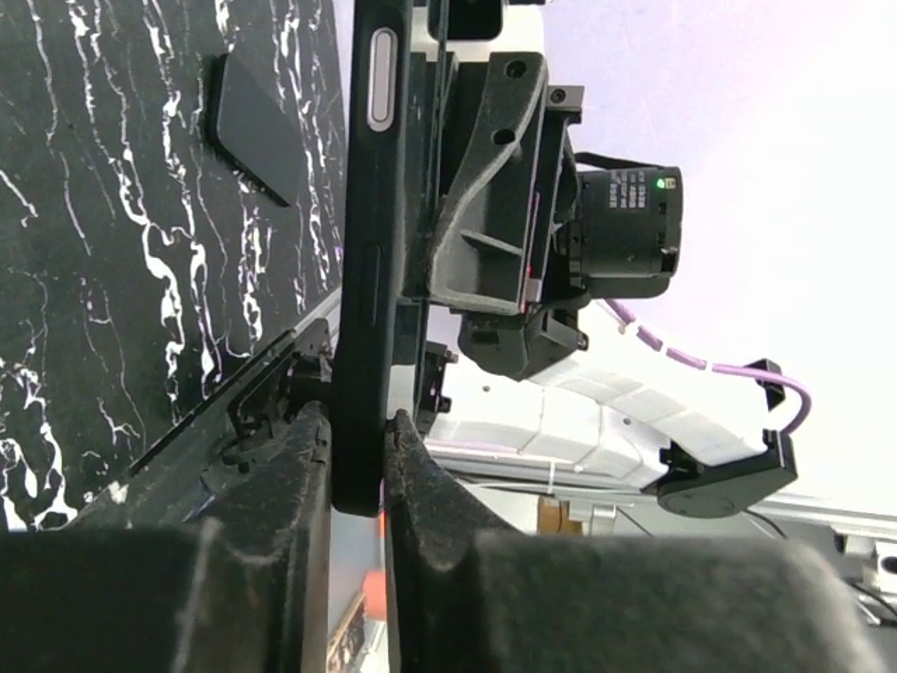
TCP approach distance the black phone at (255, 133) (centimetres)	36
